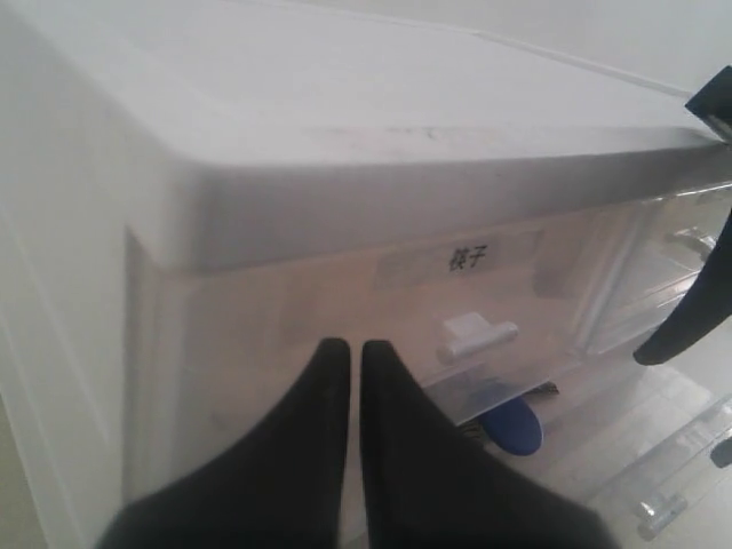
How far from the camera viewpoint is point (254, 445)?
2.91 inches

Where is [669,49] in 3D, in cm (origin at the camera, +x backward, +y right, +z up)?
(-82.6, 44.4, 28.9)

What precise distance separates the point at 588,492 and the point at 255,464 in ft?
1.105

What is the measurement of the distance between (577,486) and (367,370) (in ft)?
1.002

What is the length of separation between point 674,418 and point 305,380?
0.416 meters

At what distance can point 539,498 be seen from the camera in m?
0.060

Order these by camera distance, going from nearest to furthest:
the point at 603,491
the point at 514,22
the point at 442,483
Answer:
the point at 442,483, the point at 603,491, the point at 514,22

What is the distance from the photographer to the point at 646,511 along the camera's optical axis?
33.7 cm

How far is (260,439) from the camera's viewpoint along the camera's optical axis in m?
0.075

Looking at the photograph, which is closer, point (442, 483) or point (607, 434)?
point (442, 483)

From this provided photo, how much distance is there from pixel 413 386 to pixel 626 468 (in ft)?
1.111

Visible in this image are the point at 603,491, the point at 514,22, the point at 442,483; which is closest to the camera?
the point at 442,483

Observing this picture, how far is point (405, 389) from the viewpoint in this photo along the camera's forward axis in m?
0.092

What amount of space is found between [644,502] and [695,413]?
0.393 feet

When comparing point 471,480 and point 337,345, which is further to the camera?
point 337,345

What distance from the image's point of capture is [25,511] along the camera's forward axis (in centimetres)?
28.2

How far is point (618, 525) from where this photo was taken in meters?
0.326

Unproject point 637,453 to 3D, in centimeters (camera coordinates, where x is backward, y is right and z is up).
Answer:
(-38.1, 18.3, -13.7)

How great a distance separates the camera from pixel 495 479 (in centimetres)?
6.6

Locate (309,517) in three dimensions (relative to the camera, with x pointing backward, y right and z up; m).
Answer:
(-0.053, -0.005, -0.025)

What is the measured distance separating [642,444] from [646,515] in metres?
0.063

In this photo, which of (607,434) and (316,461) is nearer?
(316,461)

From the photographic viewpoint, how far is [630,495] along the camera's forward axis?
347mm
